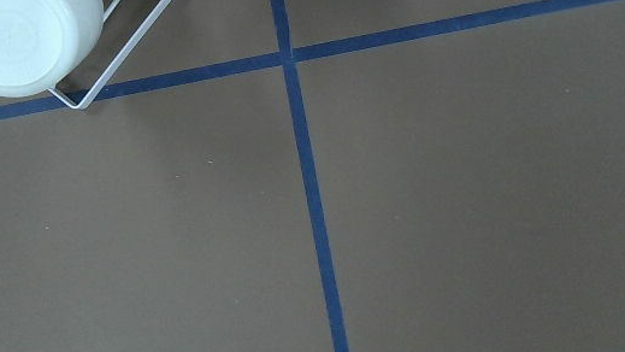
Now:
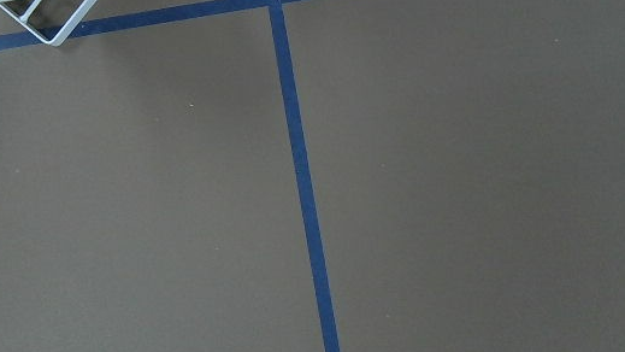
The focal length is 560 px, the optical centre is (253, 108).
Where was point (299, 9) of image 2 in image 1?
[312, 67]
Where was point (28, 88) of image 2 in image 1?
[57, 149]
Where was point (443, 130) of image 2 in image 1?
[457, 182]
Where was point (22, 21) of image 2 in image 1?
[50, 86]
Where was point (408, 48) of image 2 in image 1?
[420, 103]
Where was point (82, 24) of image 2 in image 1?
[106, 88]
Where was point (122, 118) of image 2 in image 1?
[145, 176]
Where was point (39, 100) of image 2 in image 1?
[67, 161]
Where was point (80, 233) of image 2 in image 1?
[108, 287]
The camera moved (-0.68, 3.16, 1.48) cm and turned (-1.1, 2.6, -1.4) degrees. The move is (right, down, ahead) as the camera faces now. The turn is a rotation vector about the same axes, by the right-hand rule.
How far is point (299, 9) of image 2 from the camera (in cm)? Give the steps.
In image 1: (312, 67)
Lens distortion: small
Without the rotation = (312, 67) rotated by (1.1, -2.6, 1.4) degrees = (288, 57)
Shift in y = 57 - 9 = 48 px
Pixels from centre = 57 - 108 = -51 px
Depth = (focal length * move down - pixels from centre * move ahead) / shift = (560 * 3.16 - (-51) * 1.48) / 48 = (1769.6 - (-75.48)) / 48 = 1845.08 / 48 = 38.4 cm
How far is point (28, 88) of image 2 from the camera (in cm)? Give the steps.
In image 1: (57, 149)
Lens distortion: small
Without the rotation = (57, 149) rotated by (1.1, -2.6, 1.4) degrees = (27, 134)
Shift in y = 134 - 88 = 46 px
Pixels from centre = 134 - 108 = 26 px
Depth = (focal length * move down - pixels from centre * move ahead) / shift = (560 * 3.16 - 26 * 1.48) / 46 = (1769.6 - 38.48) / 46 = 1731.12 / 46 = 37.6 cm
